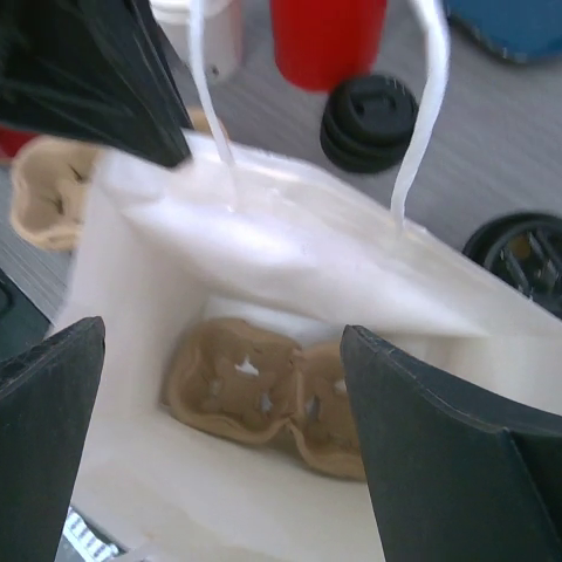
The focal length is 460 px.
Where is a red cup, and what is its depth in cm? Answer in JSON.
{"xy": [327, 40], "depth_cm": 39.1}
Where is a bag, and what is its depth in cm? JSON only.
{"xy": [246, 233], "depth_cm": 24.3}
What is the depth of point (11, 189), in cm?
50.7
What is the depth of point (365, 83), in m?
0.413
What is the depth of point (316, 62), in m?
0.422
